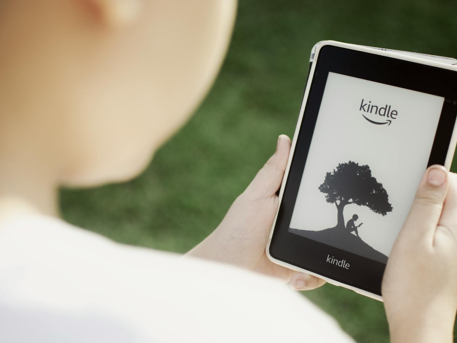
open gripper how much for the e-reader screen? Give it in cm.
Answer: 8.3 cm.
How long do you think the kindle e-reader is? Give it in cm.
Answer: 17.6 cm.
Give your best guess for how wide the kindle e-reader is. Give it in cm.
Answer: 9.6 cm.
